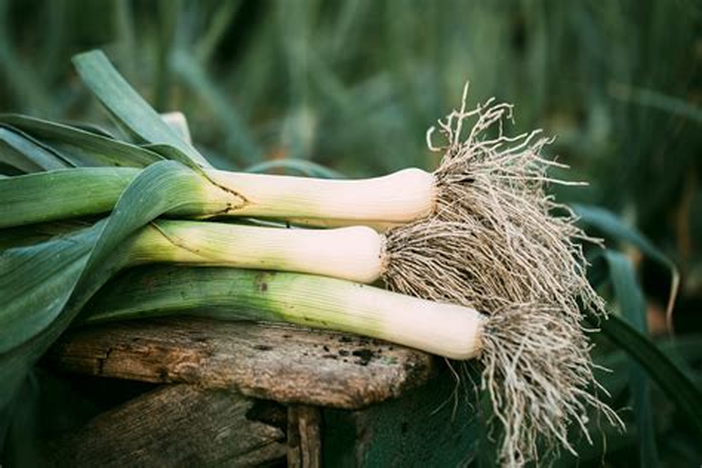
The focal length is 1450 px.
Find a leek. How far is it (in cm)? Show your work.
Location: (295, 305)
Edge pixels: (97, 296), (482, 326)
Apparent size = √((482 − 97)² + (326 − 296)²) = 386 px
Physical size ≈ 27.5 cm
Depth = focal length × physical size / apparent size = 1450 × 27.5 / 386 = 103.3 cm
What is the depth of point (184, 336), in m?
1.055
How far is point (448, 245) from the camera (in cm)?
104.6
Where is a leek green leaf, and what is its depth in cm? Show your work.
Location: (131, 105)
Edge pixels: (76, 55), (209, 166)
Apparent size = √((209 − 76)² + (166 − 55)²) = 173 px
Physical size ≈ 14.1 cm
Depth = focal length × physical size / apparent size = 1450 × 14.1 / 173 = 118.2 cm
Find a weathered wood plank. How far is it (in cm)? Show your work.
Location: (246, 359)
Edge pixels: (54, 347), (430, 373)
Apparent size = √((430 − 54)² + (373 − 347)²) = 377 px
Physical size ≈ 26.7 cm
Depth = focal length × physical size / apparent size = 1450 × 26.7 / 377 = 102.7 cm
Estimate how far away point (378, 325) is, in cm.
101.9
